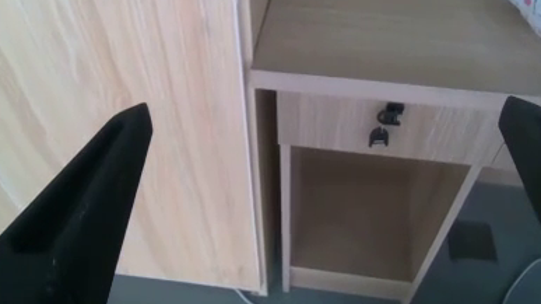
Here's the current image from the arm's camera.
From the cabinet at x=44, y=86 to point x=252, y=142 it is 26.7 cm.
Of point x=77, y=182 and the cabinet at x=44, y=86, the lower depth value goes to point x=77, y=182.
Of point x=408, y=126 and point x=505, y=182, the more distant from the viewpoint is point x=505, y=182.
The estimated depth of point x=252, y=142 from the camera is 60.8 cm.
